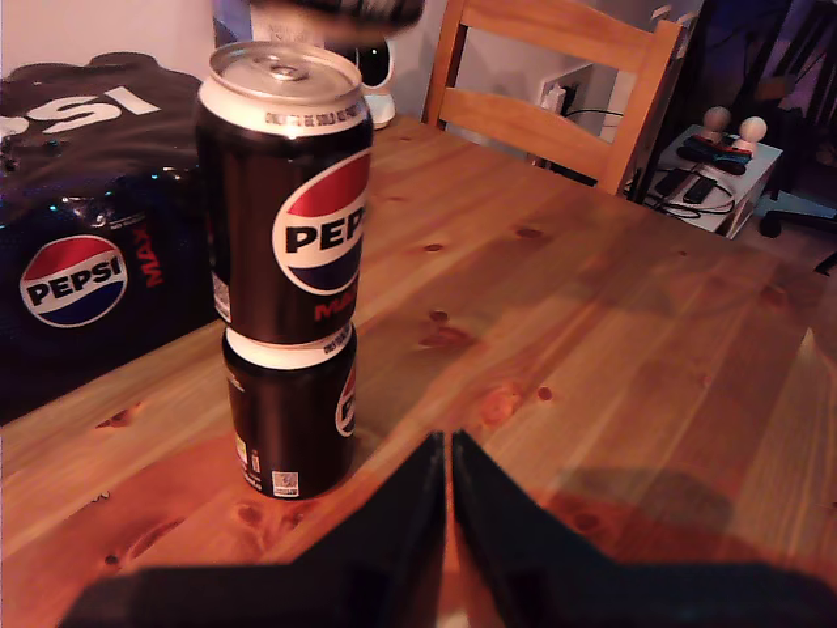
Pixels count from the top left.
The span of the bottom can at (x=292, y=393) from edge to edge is 0.060 metres.
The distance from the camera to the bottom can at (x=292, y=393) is 0.278 metres.
